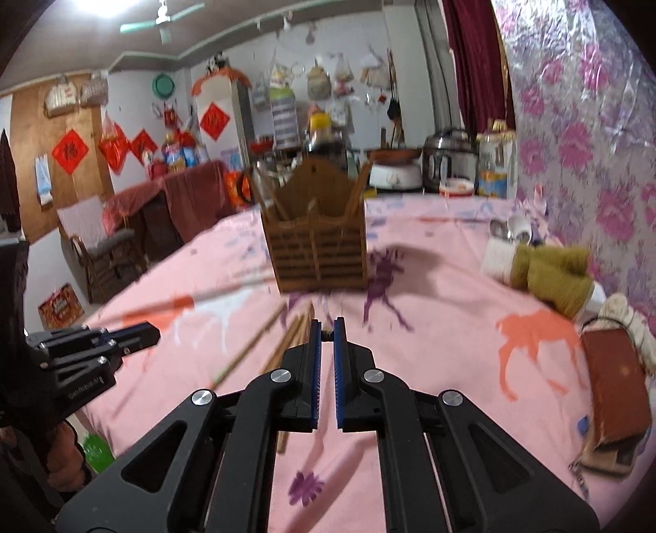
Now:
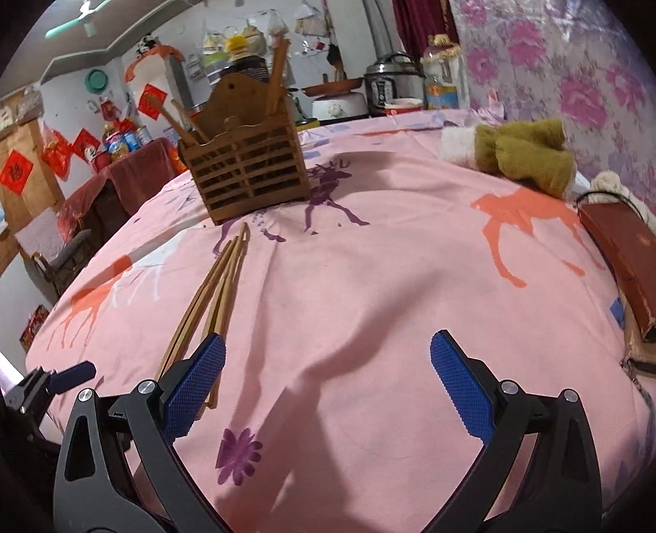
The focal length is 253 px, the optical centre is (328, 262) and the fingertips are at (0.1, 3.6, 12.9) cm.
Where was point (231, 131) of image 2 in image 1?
[312, 222]
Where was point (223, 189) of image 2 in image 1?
[294, 267]
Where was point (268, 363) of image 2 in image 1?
[329, 430]
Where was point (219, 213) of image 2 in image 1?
[286, 285]
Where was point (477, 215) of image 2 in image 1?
[498, 335]
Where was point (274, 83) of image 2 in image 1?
[356, 189]
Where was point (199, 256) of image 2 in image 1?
[266, 322]
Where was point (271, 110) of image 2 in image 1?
[350, 210]
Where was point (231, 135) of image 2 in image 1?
[310, 225]
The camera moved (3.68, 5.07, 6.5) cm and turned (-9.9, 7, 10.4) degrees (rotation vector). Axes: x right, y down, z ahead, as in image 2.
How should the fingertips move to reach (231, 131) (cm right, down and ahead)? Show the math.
Same point in image 1: (312, 222)
Lens distortion: too large to triangulate
Estimated depth ≈ 25.4 cm
Right of the camera ≈ -11.4 cm
Down from the camera ≈ -15.5 cm
From the fingertips = (right, down, depth) − fingertips = (-11.4, -15.5, 25.4) − (0.1, 3.6, 12.9) = (-11.5, -19.1, 12.5) cm
Is that point where the fingertips would close? no
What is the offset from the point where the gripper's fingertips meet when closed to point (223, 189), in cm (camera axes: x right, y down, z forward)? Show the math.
Same point in image 1: (294, 267)
Lens distortion: too large to triangulate
Estimated depth ≈ 30.1 cm
Right of the camera ≈ -13.8 cm
Down from the camera ≈ -9.5 cm
From the fingertips = (right, down, depth) − fingertips = (-13.8, -9.5, 30.1) − (0.1, 3.6, 12.9) = (-13.9, -13.1, 17.2) cm
Is that point where the fingertips would close? no
